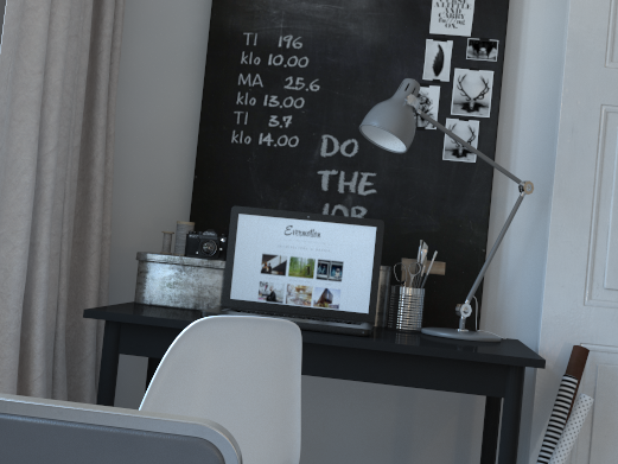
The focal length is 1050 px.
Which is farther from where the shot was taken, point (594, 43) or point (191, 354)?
point (594, 43)

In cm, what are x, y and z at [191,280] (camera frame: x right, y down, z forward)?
(-34, 14, 307)

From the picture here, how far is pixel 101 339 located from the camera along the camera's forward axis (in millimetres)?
3314

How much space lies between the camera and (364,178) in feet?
11.0

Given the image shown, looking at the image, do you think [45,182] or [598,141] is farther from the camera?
[598,141]

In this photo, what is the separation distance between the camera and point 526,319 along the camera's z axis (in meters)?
3.34

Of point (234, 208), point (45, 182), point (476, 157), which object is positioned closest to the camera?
point (45, 182)

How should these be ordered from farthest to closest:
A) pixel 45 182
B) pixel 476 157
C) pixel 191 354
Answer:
pixel 476 157
pixel 45 182
pixel 191 354

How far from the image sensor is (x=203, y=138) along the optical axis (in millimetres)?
3393

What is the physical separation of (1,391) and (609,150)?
1.88 meters

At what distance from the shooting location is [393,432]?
11.1 feet

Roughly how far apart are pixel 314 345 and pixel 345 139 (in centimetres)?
90

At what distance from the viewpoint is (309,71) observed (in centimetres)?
337

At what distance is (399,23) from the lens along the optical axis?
11.0 ft

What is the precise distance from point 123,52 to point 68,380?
3.61 feet

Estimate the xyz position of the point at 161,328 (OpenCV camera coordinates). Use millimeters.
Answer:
(-380, 248, 2714)

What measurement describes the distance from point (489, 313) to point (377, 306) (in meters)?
0.42

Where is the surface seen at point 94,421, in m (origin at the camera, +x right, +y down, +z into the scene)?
(-0.21, 0.18, 1.01)

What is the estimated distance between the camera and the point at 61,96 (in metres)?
2.78

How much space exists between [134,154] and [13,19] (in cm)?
94

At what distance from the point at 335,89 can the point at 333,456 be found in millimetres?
1173

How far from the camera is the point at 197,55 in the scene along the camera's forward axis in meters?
3.46

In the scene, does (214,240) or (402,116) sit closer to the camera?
(402,116)
